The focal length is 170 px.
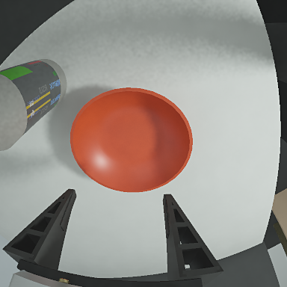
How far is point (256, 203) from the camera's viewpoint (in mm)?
266

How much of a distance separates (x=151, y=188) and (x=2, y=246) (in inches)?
22.17

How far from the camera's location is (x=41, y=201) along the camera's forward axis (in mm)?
254

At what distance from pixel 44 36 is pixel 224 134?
220 mm

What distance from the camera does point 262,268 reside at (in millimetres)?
333

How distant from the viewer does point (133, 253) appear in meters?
0.356

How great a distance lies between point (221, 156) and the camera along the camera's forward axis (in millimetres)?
205

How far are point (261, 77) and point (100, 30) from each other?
17.0 centimetres

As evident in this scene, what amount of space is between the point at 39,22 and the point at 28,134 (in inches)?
43.12

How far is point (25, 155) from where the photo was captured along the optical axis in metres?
0.202

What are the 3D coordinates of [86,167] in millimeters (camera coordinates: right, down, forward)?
(-60, 25, 177)

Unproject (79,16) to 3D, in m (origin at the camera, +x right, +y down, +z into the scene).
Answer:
(-0.056, -0.115, 0.121)

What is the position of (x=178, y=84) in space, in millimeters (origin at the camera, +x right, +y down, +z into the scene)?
(34, -56, 159)

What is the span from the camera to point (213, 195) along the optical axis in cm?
24.4

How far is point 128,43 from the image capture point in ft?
0.452

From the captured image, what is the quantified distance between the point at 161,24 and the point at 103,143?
5.25 inches

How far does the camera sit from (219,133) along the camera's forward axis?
18.8 cm

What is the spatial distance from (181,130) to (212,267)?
0.121m
